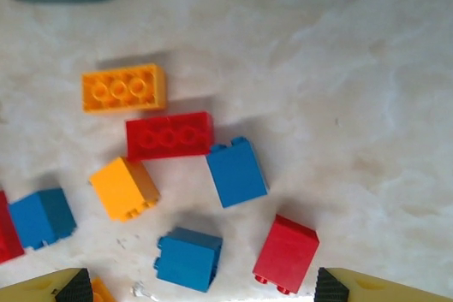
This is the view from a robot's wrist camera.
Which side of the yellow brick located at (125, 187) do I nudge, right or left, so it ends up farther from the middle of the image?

right

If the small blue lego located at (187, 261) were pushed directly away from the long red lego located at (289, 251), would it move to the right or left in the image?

left

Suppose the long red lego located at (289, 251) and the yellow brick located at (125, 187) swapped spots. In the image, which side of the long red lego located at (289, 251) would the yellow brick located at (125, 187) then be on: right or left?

right

